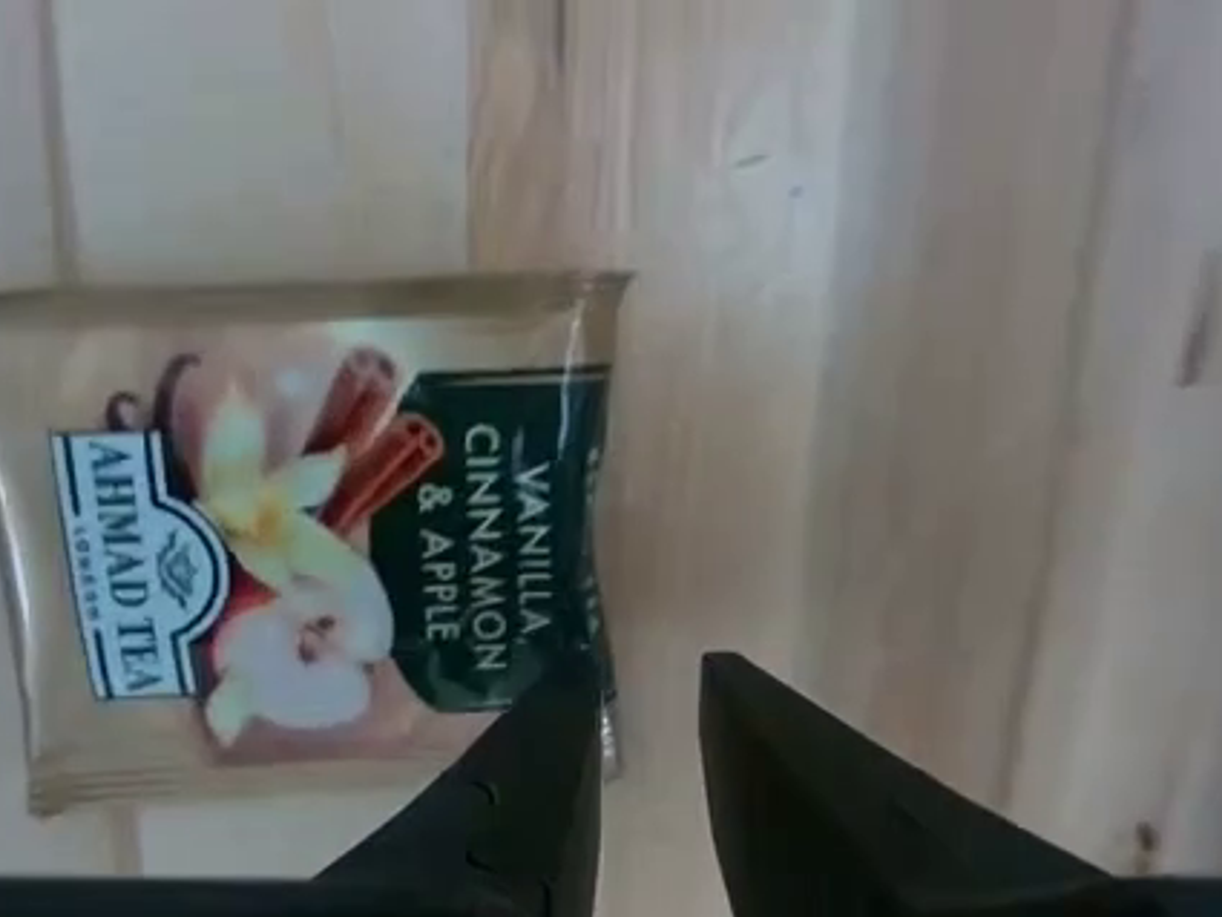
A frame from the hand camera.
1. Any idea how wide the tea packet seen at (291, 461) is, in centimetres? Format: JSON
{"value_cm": 7.1}
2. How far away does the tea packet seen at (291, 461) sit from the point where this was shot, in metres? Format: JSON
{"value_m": 0.109}
